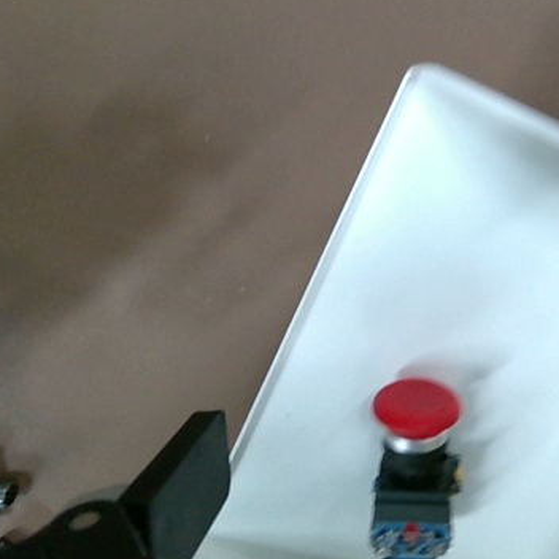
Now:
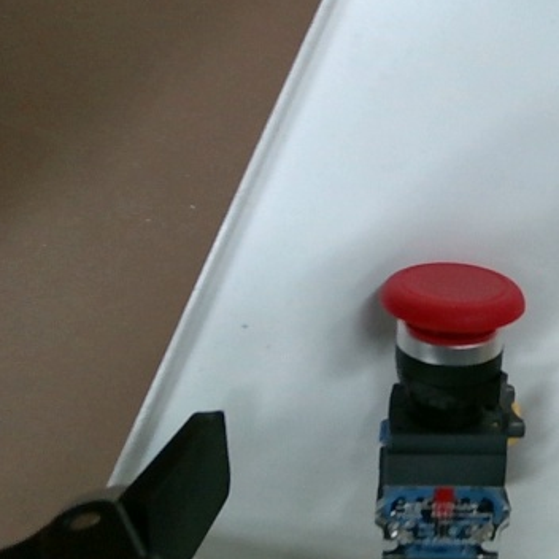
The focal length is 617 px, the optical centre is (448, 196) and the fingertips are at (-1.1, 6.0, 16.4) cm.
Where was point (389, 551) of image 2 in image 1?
out of view
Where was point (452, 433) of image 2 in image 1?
[415, 490]
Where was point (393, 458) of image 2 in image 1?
[380, 504]
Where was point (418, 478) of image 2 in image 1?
[395, 517]
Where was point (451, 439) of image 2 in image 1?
[415, 494]
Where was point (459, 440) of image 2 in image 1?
[420, 495]
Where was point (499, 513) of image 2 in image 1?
[446, 539]
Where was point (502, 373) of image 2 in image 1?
[445, 455]
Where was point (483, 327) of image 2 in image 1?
[435, 428]
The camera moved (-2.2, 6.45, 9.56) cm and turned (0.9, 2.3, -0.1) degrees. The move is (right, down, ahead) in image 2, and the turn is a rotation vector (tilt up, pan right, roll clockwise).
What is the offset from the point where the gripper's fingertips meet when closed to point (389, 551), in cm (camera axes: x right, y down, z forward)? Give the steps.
In image 1: out of view, so can't triangulate
Depth: about 18.4 cm
Right of the camera = (x - centre x) * depth / focal length = (389 - 448) * 18.4 / 617 = -1.8 cm
Down from the camera = (y - centre y) * depth / focal length = (551 - 196) * 18.4 / 617 = 10.6 cm
From the fingertips = (right, down, depth) - fingertips = (-1.8, 10.6, 18.4) - (-1.1, 6.0, 16.4) = (-0.7, 4.6, 2.0) cm
Between the fingers? no
